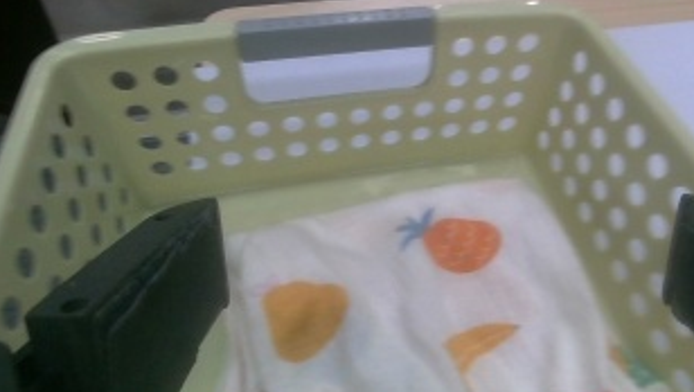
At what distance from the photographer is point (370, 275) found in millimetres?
185

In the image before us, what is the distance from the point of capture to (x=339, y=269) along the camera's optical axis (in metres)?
0.185

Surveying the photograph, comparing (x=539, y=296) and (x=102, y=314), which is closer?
(x=102, y=314)

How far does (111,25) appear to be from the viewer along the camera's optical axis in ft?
4.686

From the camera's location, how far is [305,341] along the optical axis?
6.65 inches

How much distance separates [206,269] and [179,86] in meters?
0.127

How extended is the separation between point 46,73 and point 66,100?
1.1cm

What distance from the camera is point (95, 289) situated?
2.63 inches

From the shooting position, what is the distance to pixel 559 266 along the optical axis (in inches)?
7.08

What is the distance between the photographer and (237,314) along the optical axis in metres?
0.181

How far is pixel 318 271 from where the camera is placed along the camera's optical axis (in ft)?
0.601

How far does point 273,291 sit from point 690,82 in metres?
0.295

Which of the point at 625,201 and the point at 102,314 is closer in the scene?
the point at 102,314

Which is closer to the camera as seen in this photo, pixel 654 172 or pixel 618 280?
pixel 654 172

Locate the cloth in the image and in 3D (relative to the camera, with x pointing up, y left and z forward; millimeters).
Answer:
(449, 332), at (-49, -37, 173)

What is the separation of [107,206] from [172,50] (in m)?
0.065

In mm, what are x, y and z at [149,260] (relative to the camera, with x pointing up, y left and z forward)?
(-9, 29, 76)

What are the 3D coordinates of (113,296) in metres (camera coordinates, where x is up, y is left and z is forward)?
(-0.013, 0.030, 0.066)
